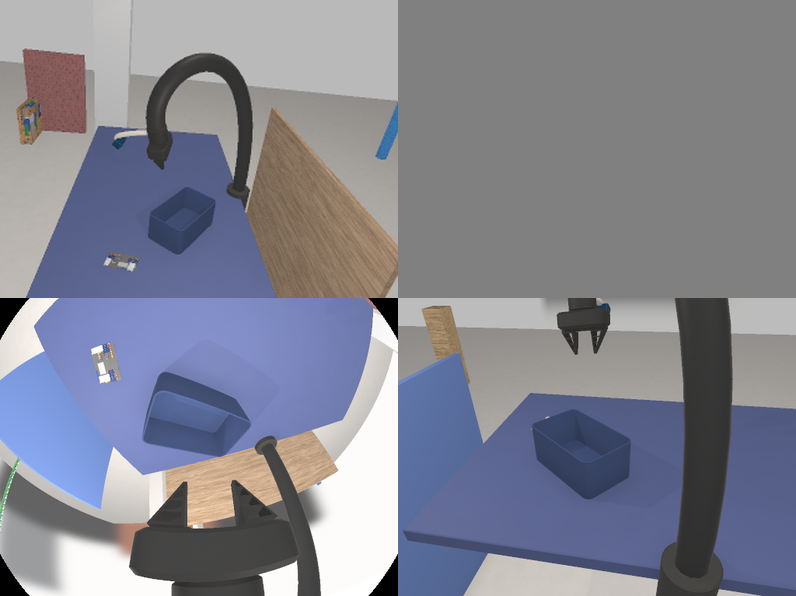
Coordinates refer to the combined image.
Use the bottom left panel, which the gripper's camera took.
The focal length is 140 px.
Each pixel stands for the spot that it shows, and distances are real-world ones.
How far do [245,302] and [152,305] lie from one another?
0.556ft

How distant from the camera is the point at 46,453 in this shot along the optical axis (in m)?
0.271

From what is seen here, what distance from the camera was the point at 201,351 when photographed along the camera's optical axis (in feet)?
0.753

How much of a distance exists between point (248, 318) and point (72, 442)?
0.693 m

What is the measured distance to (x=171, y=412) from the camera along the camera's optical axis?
0.329 m

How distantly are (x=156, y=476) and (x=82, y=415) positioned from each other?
127.4 centimetres

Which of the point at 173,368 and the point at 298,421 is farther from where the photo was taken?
the point at 298,421

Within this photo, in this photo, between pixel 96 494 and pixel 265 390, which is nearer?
pixel 265 390

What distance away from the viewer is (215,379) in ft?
0.921

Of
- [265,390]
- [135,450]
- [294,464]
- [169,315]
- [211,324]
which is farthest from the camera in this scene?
[294,464]

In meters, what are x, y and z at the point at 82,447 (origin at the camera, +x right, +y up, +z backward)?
(-0.507, -0.005, -0.467)

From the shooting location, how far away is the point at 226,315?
173 millimetres

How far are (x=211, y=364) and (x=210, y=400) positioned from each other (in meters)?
0.085

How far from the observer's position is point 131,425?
33.8 centimetres

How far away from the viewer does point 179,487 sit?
0.374ft

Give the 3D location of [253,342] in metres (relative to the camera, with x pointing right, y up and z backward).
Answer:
(0.111, 0.216, -0.219)

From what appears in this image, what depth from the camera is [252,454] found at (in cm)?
79.3
